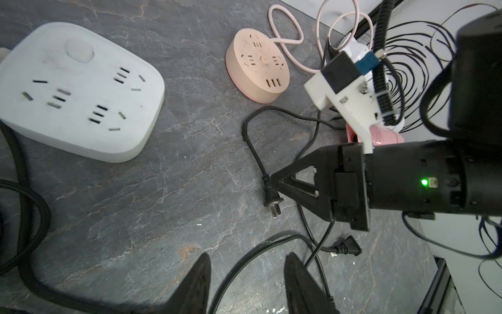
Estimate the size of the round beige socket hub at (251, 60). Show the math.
Physical span ≈ 10.0 cm
Opposite edges: (232, 41), (282, 91)
Apparent span = √((282 - 232)² + (91 - 41)²) = 71 px
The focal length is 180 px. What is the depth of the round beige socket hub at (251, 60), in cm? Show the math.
Distance from the camera = focal length · physical span / apparent span = 180 · 10.0 / 71 = 25.4 cm
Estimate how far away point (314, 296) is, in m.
0.064
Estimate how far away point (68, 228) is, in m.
0.138
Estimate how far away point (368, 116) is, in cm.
17.1
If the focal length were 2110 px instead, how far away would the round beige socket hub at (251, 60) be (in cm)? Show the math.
Distance from the camera = focal length · physical span / apparent span = 2110 · 10.0 / 71 = 297.2 cm
